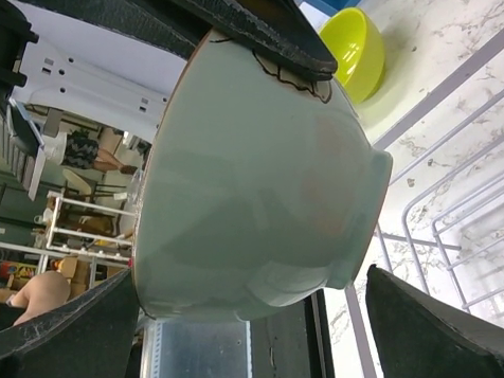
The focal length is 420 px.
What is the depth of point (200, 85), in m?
0.108
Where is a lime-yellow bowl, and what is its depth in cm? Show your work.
Position in the image: (352, 37)
Edge pixels: (341, 11), (372, 93)
Span in the image = √((372 − 341)² + (93 − 11)²) = 88 px
Actual span ≈ 9.8 cm
Distance from the camera = focal length × actual span ÷ span in the image = 420 × 9.8 ÷ 88 = 46.8 cm
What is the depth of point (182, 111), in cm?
10.7
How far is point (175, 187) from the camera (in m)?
0.108
